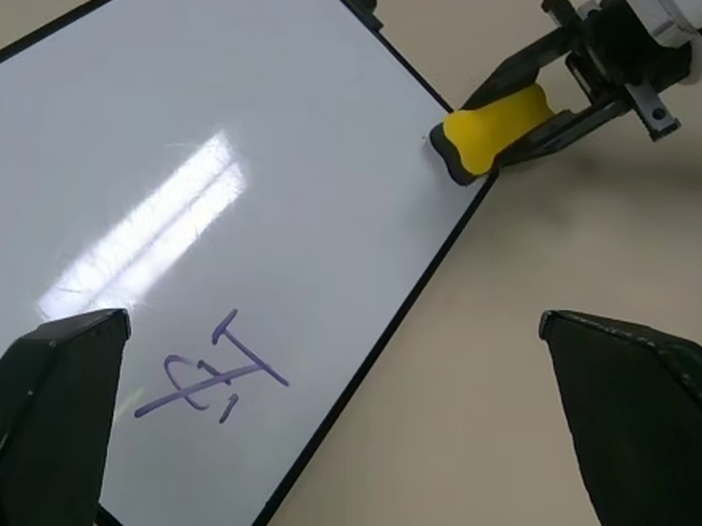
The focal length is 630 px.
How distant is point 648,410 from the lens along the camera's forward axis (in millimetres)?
80

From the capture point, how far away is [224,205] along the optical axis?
10.95 inches

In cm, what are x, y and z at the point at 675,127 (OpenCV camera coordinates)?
(16.3, -6.9, 33.5)

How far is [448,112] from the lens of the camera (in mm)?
394

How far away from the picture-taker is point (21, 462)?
0.06m

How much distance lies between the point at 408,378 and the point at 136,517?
0.443 ft

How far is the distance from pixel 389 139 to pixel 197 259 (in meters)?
0.14

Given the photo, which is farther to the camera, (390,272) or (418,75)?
(418,75)

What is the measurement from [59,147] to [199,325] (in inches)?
3.60

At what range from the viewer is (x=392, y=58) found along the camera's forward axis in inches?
15.15

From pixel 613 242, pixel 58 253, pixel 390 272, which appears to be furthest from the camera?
pixel 613 242

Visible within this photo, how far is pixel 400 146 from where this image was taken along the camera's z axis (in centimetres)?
35.7

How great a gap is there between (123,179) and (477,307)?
182mm

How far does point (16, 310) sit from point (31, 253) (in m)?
0.02

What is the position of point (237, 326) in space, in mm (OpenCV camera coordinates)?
(-47, 27, 259)

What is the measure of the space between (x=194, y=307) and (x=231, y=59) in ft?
0.44

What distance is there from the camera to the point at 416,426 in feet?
0.90

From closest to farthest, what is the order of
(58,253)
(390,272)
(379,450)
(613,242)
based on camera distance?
1. (58,253)
2. (379,450)
3. (390,272)
4. (613,242)

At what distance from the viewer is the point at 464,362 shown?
0.30m

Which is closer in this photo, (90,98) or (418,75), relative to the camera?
(90,98)

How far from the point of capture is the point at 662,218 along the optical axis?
14.89 inches

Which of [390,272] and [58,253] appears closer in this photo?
[58,253]

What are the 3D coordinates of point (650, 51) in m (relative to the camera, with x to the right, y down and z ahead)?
(0.151, -0.108, 0.337)
